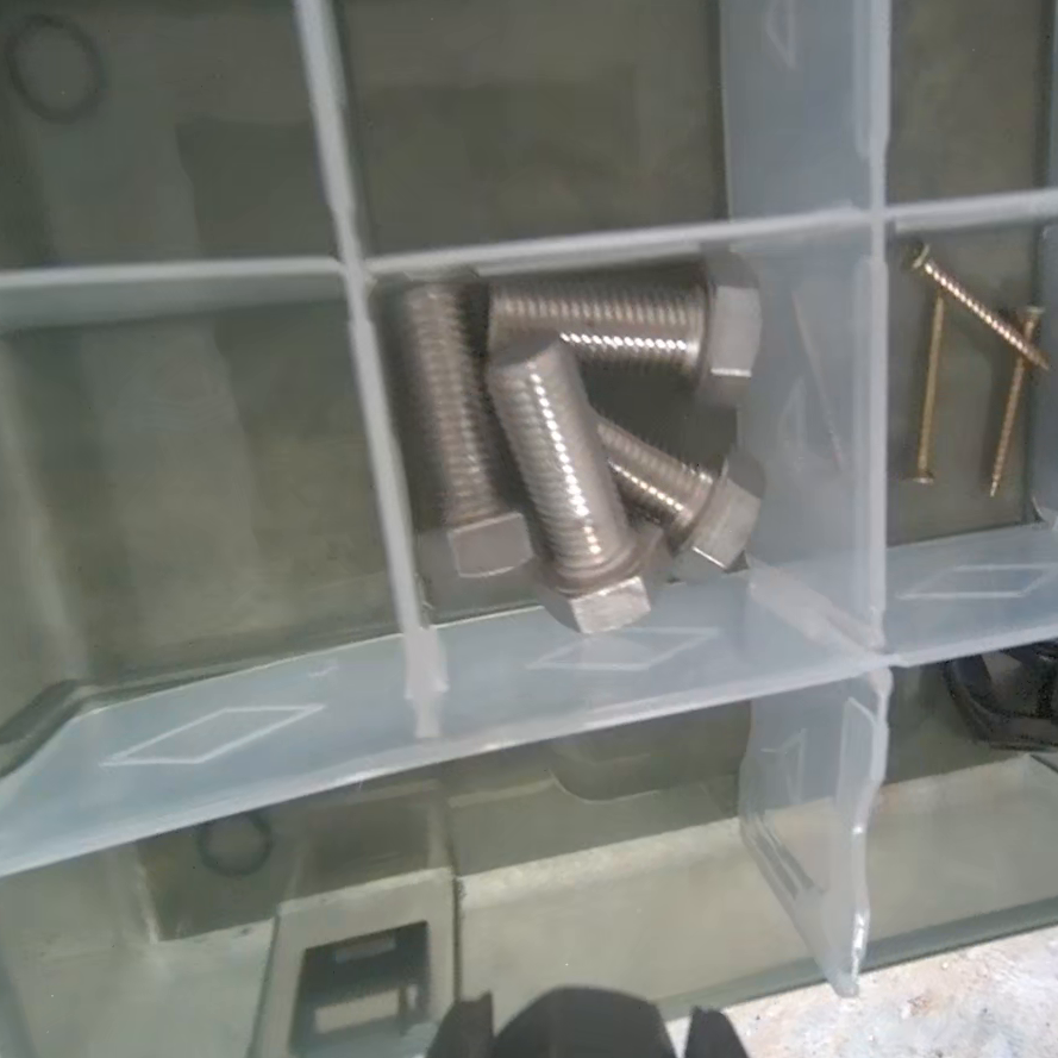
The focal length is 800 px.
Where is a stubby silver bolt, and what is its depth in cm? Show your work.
Location: (608, 555)
Endpoints: (544, 337), (617, 627)
Size in pixels = √((617 - 544)² + (627 - 337)²) = 299 px
True size ≈ 5.1 cm
Depth = focal length × true size / size in pixels = 800 × 5.1 / 299 = 13.6 cm
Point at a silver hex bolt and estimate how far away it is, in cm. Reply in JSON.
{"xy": [703, 505], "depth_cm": 15.6}
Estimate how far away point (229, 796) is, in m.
0.114
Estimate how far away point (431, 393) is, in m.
0.148
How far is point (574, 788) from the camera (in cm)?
18.9
